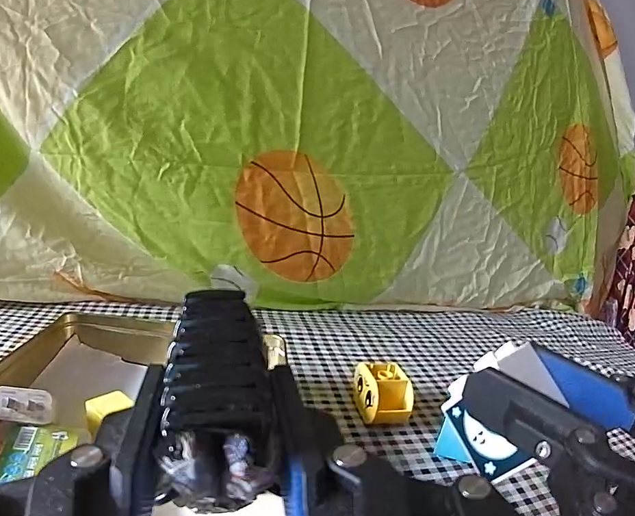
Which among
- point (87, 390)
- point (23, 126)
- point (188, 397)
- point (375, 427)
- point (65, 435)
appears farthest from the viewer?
point (23, 126)

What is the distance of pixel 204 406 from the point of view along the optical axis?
8.7 centimetres

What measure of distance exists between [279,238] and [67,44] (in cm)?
34.7

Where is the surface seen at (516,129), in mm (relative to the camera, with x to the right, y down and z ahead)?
(328, -200, 597)

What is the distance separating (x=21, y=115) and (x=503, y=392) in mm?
518

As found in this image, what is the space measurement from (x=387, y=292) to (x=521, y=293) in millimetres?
271

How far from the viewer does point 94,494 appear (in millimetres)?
62

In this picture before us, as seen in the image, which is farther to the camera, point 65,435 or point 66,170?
point 66,170

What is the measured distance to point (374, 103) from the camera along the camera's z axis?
510mm

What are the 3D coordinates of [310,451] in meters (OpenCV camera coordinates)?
(0.000, 0.041, 0.084)

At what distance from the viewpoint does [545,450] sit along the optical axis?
10.1cm

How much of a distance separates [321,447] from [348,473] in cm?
1.1

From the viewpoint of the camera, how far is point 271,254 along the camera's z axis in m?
0.507

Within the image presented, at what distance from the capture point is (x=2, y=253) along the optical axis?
1.333 ft

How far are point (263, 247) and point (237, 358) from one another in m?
0.397

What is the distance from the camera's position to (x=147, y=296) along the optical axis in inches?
19.75

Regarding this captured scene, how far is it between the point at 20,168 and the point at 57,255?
12.1 centimetres

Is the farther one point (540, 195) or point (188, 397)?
point (540, 195)

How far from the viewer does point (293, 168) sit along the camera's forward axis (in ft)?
1.616

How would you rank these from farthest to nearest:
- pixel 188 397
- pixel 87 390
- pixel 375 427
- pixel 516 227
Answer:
pixel 516 227
pixel 375 427
pixel 87 390
pixel 188 397

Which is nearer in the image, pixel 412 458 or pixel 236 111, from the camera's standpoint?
pixel 412 458

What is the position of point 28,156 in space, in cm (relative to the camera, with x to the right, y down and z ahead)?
(-33.4, -12.7, 39.9)

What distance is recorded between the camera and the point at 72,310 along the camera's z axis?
45.0 centimetres
